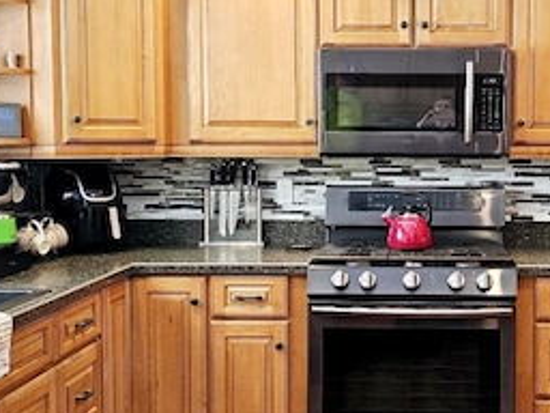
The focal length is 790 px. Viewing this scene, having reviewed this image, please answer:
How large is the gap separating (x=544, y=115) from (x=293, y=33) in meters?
1.09

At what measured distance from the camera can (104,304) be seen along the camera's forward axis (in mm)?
2941

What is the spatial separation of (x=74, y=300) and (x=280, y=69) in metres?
1.24

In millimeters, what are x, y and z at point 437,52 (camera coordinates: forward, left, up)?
(3102, -649, 616)

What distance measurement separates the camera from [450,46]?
315cm

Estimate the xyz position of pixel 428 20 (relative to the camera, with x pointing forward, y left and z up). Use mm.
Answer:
(3164, -627, 760)

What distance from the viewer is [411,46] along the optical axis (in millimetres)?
3187

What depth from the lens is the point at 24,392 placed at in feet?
7.84

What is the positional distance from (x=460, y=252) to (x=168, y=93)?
136 centimetres

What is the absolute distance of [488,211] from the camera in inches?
133

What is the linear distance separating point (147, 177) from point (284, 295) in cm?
101

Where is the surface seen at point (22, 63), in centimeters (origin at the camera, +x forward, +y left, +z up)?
(312, 91, 53)

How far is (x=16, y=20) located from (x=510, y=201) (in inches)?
83.1

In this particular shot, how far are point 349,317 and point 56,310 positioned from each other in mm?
998

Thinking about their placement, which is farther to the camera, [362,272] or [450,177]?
[450,177]

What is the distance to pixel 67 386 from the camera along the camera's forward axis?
2.67 m

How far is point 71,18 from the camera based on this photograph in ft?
10.2

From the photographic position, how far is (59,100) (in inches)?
122

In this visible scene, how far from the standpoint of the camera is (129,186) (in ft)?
12.3
